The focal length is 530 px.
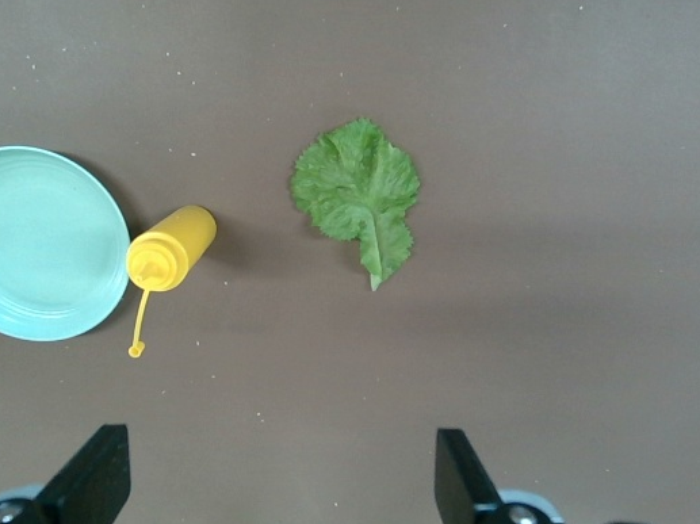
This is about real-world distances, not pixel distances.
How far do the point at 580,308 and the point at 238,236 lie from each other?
37.4cm

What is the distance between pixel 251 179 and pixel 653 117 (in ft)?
1.324

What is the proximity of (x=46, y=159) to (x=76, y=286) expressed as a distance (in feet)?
0.436

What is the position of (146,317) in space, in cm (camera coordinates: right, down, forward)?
(-21.8, 5.9, 55.0)

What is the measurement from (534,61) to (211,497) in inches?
23.35

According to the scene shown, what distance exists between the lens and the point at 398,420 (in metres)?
0.604

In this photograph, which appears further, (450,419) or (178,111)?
(450,419)

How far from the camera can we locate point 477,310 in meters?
0.573

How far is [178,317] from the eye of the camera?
55.3 centimetres

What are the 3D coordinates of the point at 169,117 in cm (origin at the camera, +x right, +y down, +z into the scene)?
(-17.5, -14.1, 49.6)

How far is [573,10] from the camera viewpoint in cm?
49.5

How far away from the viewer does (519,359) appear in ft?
1.944

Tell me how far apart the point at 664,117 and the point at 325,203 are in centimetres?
34.6

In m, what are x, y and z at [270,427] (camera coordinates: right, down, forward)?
(-0.092, 0.188, 0.596)

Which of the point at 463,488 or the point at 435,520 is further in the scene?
the point at 435,520

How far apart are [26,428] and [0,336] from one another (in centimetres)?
11.4

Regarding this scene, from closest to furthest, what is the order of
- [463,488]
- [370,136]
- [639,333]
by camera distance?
[463,488] < [370,136] < [639,333]

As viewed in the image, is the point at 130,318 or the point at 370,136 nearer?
the point at 370,136

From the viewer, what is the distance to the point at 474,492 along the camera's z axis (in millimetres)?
118

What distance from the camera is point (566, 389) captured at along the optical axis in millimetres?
607

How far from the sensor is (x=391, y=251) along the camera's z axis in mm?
544

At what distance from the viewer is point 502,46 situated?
1.640 feet

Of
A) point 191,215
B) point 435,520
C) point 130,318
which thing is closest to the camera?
point 191,215
